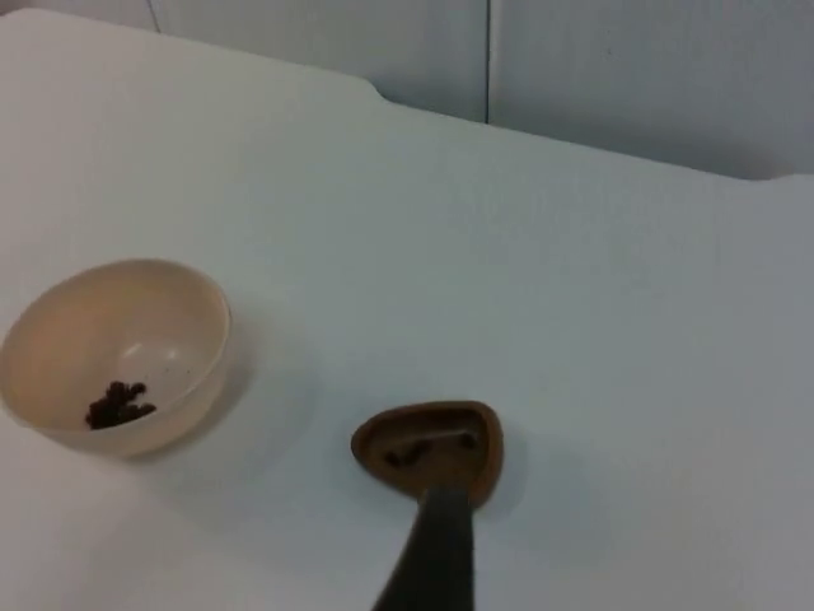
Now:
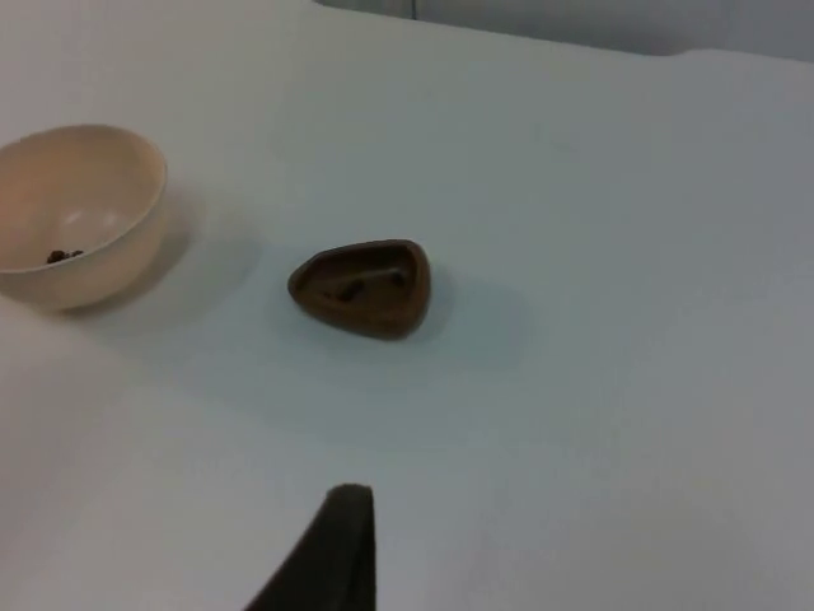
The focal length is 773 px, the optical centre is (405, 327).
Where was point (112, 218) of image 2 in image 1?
[173, 350]
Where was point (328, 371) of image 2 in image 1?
[392, 548]
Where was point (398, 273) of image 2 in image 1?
[468, 434]
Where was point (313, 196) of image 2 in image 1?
[379, 330]
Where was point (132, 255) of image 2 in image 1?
[193, 412]
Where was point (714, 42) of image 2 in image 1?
out of view
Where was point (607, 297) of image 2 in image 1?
[695, 475]
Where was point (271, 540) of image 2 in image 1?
out of view
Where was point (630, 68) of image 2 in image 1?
[717, 189]
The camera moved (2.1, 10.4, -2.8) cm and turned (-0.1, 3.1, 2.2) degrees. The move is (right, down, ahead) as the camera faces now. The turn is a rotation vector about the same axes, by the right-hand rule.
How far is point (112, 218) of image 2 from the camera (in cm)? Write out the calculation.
In image 1: (173, 350)
Lens distortion: small
With the camera's turn undone = (173, 350) rotated by (0.1, -3.1, -2.2) degrees = (128, 359)
Disparity in y = 359 - 218 = 141 px
Pixels from centre = 359 - 327 = 32 px
Depth = (focal length * move down - pixels from centre * move ahead) / disparity = (773 * 10.4 - 32 * (-2.8)) / 141 = (8039.2 - (-89.6)) / 141 = 8128.8 / 141 = 57.7 cm
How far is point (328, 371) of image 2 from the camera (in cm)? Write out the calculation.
In image 1: (392, 548)
Lens distortion: small
With the camera's turn undone = (392, 548) rotated by (0.1, -3.1, -2.2) degrees = (359, 548)
Disparity in y = 548 - 371 = 177 px
Pixels from centre = 548 - 327 = 221 px
Depth = (focal length * move down - pixels from centre * move ahead) / disparity = (773 * 10.4 - 221 * (-2.8)) / 177 = (8039.2 - (-618.8)) / 177 = 8658 / 177 = 48.9 cm
